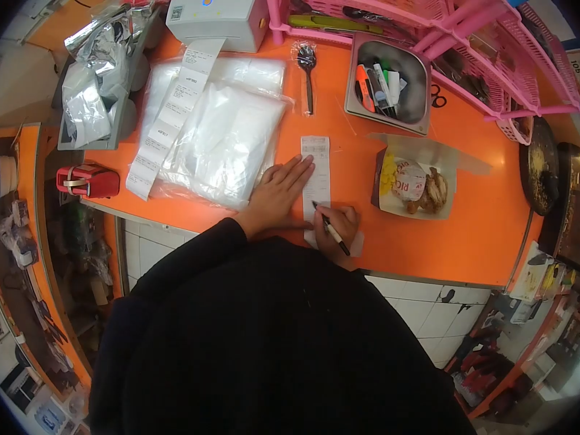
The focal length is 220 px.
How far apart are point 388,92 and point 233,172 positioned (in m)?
0.35

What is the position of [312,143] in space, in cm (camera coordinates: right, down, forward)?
(4.4, -14.3, 41.7)

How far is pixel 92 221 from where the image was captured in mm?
1026

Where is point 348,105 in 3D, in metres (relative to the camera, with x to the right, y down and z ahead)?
(0.094, -0.180, 0.318)

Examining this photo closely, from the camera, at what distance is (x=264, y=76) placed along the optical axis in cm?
37.3

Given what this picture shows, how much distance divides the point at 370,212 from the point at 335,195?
0.268 feet

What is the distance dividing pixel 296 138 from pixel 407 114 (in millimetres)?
244

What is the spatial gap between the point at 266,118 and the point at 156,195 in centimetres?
28.4

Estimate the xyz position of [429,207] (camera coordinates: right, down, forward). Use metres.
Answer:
(0.310, -0.021, 0.425)

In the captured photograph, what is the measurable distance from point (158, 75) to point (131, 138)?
163mm

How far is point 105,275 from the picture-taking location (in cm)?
104.4

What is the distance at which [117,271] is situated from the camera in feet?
4.04

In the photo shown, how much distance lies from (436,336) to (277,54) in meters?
2.29

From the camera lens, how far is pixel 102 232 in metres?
1.18

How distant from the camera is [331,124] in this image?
41.6 cm

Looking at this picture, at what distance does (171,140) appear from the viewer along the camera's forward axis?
0.38 meters

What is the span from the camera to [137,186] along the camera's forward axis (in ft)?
1.28

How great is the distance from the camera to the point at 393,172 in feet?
1.35
